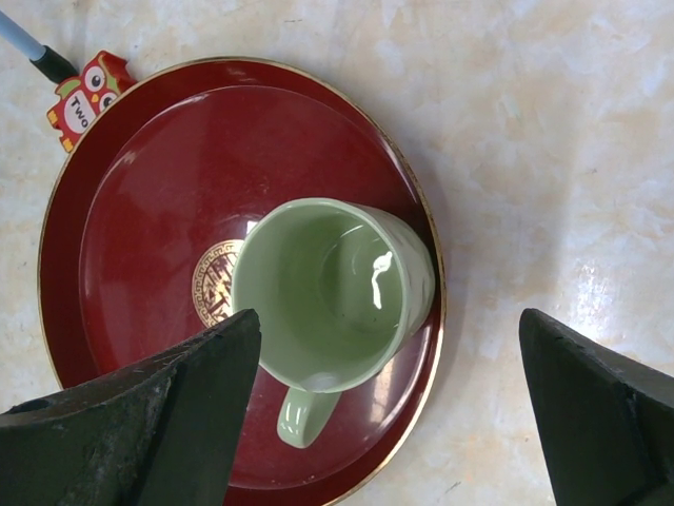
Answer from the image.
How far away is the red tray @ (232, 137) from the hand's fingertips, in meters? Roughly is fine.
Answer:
0.22 m
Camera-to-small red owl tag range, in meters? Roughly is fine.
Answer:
0.32 m
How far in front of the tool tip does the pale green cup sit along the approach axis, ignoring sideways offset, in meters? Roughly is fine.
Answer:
0.10 m
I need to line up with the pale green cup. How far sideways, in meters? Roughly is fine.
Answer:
0.04 m to the left
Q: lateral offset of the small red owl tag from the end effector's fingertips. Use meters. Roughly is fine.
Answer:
0.22 m to the left
